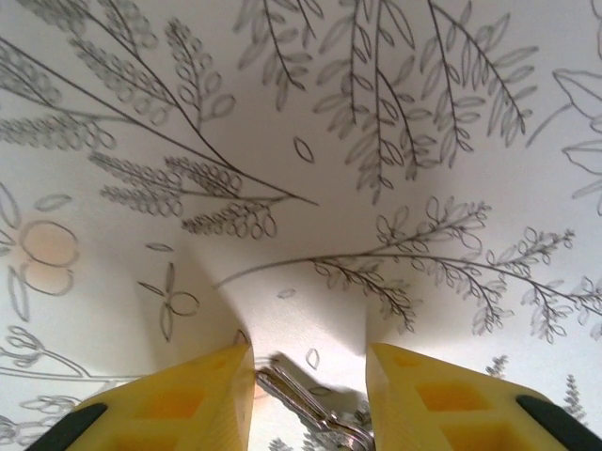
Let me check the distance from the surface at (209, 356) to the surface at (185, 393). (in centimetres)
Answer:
about 1.2 cm
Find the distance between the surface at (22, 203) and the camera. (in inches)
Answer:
about 2.7 in
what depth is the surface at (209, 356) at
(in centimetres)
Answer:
about 8.3 cm
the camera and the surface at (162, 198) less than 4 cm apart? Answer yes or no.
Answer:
no
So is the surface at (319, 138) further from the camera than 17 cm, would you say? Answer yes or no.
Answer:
no
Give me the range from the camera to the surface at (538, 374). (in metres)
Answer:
about 0.111 m
